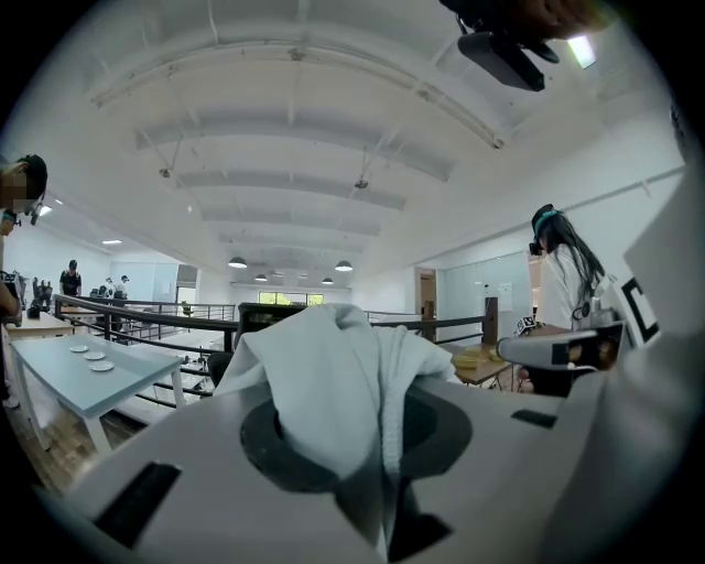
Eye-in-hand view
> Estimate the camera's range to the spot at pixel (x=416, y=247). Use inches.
136.2in
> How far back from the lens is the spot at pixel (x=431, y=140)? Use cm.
195.3cm
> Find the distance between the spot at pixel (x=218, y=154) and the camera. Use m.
2.043m
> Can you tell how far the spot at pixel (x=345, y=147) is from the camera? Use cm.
216.3cm
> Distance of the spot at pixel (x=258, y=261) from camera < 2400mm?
Nope
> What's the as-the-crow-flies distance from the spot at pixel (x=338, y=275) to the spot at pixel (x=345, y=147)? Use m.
5.025m
